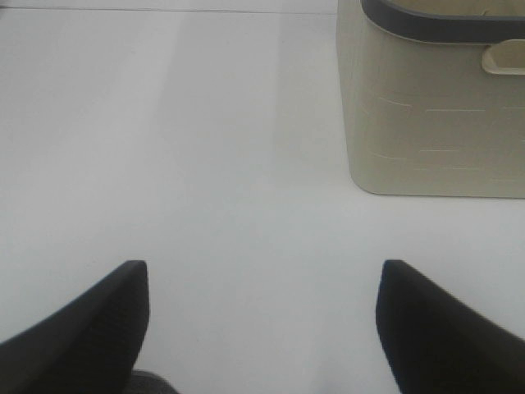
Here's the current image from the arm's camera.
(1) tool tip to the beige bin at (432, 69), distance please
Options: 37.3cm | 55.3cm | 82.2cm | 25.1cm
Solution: 25.1cm
